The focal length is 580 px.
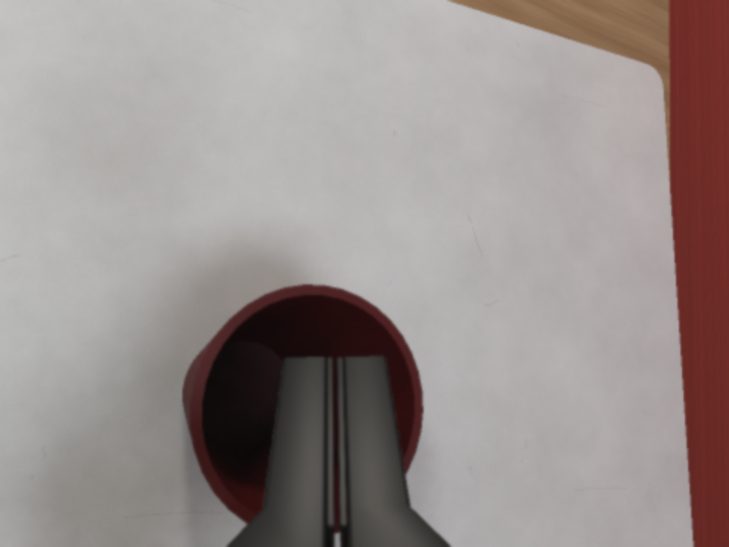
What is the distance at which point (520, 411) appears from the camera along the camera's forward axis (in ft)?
0.988

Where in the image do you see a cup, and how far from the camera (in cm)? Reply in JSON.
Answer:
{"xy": [257, 382], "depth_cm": 24.0}

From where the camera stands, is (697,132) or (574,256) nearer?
(574,256)

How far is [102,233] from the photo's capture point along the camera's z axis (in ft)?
0.741

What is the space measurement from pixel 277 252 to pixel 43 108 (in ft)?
0.361

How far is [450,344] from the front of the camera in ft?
0.947

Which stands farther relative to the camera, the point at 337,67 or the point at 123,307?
the point at 337,67

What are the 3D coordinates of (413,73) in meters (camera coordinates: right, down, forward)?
(0.026, -0.104, 0.303)

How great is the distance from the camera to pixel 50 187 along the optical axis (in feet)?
0.722

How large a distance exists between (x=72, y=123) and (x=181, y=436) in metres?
0.134

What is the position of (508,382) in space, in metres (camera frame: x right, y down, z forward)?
(0.073, 0.056, 0.300)

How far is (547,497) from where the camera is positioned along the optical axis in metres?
0.301

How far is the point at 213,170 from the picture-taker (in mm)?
249

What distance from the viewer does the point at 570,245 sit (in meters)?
0.332

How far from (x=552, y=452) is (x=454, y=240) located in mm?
121

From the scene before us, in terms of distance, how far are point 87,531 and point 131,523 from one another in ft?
0.051

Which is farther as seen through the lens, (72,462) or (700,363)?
(700,363)

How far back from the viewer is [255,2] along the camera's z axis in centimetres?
26.9
